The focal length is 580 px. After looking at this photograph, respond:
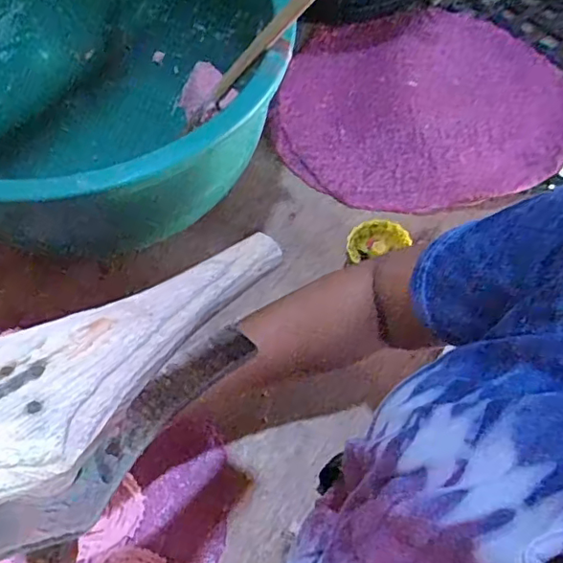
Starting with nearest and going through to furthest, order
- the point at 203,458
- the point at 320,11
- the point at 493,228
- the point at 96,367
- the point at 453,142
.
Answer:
the point at 96,367 → the point at 493,228 → the point at 203,458 → the point at 453,142 → the point at 320,11

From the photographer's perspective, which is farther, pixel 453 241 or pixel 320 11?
pixel 320 11

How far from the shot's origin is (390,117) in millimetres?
745

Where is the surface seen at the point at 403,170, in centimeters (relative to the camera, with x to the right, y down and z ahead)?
(14.1, -13.0, 69.9)

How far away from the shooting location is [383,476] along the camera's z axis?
33.1 cm

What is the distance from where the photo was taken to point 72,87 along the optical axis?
77.2cm

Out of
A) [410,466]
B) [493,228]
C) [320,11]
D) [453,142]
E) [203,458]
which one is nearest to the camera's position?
[410,466]

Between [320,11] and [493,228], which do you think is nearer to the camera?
[493,228]

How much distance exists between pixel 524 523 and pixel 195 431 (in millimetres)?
337

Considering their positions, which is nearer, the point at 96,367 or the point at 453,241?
the point at 96,367

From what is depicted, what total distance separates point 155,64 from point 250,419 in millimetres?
513

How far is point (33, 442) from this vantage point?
205mm

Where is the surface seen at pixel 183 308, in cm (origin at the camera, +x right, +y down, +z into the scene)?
(-4.5, 1.3, 26.2)

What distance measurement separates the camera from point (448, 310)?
0.397 m

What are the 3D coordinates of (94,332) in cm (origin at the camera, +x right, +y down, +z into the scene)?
(-8.0, 2.2, 23.9)

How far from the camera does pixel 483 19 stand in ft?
2.780

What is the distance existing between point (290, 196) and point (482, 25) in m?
0.396

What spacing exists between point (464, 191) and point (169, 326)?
0.506 m

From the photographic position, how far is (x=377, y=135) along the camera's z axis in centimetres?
73.6

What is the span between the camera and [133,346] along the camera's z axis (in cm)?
24.1

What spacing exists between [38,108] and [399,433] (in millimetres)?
659

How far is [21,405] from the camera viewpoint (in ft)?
0.694

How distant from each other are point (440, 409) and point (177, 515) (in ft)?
0.923
